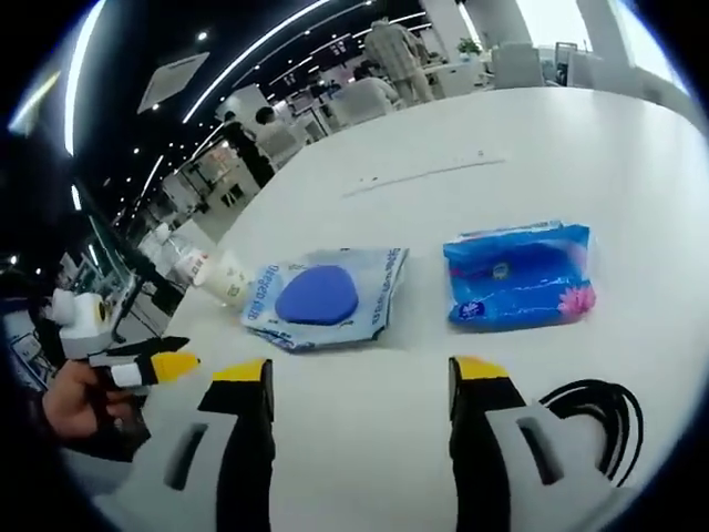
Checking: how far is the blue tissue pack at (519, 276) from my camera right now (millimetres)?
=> 148 mm
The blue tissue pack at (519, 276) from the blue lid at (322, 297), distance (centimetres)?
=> 18.9 cm
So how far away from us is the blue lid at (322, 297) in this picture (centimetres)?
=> 24.5 cm
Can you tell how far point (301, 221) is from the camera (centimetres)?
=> 42.8 cm
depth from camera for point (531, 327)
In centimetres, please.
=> 13.9 cm
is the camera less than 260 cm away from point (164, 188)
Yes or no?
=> No
